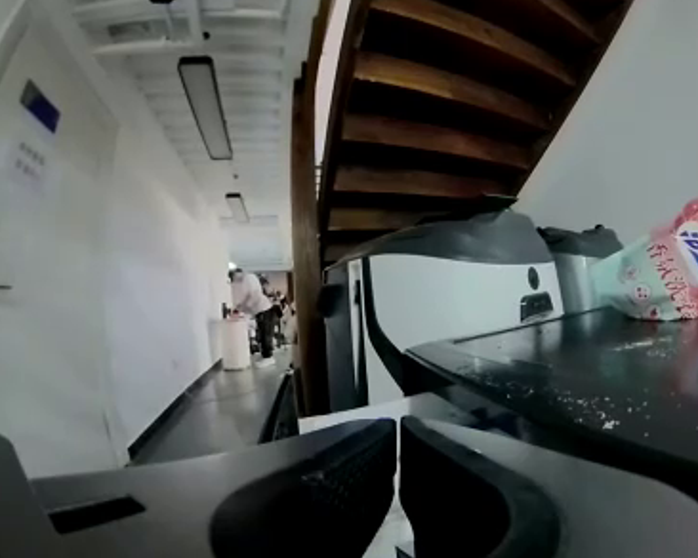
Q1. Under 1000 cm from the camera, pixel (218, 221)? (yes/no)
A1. Yes

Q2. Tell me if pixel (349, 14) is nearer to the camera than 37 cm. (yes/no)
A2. No

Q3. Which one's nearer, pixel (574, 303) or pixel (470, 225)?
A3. Pixel (470, 225)

